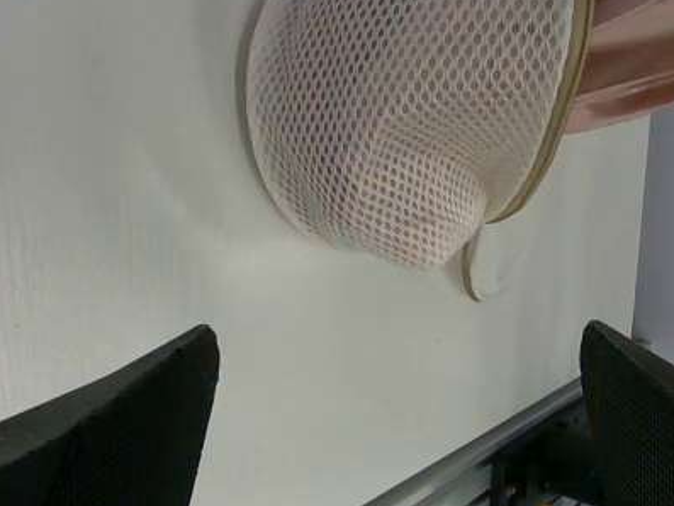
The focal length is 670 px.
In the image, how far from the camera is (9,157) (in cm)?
24.4

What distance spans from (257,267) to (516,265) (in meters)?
0.274

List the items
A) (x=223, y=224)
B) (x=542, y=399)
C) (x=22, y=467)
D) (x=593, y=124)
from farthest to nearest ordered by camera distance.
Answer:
(x=542, y=399) > (x=223, y=224) > (x=593, y=124) > (x=22, y=467)

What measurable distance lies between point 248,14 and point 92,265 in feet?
0.436

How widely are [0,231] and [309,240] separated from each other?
0.146m

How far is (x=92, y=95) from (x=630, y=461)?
230 millimetres

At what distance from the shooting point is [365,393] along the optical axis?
16.06 inches

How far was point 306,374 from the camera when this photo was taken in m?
0.368

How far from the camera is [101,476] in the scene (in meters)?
0.096

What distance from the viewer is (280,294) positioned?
0.347 metres

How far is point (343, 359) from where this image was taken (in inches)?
15.30

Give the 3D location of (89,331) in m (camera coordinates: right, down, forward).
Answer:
(-0.098, 0.031, 0.274)

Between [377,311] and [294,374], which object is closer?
[294,374]

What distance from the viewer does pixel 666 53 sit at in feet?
0.797

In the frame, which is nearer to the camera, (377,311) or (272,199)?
(272,199)

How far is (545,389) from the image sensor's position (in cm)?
61.0

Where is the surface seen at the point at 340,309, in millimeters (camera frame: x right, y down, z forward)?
(2, 32, 382)

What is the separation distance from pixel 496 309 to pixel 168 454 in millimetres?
427

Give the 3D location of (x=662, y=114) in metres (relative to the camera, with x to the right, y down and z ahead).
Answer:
(0.406, -0.173, 0.793)

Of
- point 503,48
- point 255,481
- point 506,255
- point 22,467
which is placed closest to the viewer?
point 22,467

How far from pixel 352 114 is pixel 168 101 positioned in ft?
0.256

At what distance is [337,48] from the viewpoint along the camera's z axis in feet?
0.904

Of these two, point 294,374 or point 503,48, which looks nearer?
point 503,48
